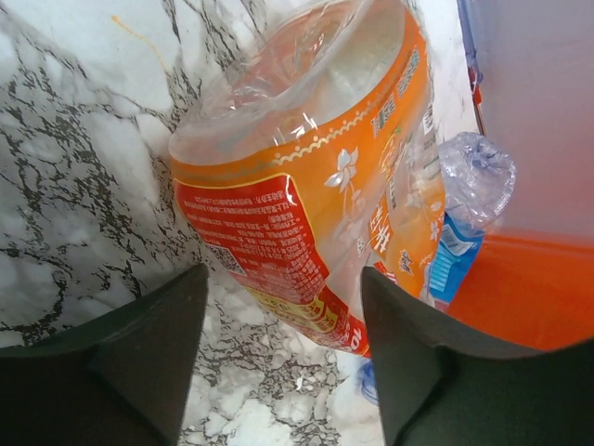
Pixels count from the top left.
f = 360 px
The spot at pixel (355, 258) farther than the spot at pixel (156, 309) by, in meters? Just the number.
0.066
How much is the distance from the spot at pixel (354, 239) to the spot at pixel (200, 190), in meters? Just the number.
0.055
Depth of the spot at pixel (112, 164) from the viewer, in meters? Just the number.
0.121
Which sits further from the lens, the spot at pixel (198, 363) or the spot at pixel (200, 190)?
spot at pixel (198, 363)
what is distance of the spot at pixel (140, 30) to the camera
Report lengths in meters. Just the number.
0.120
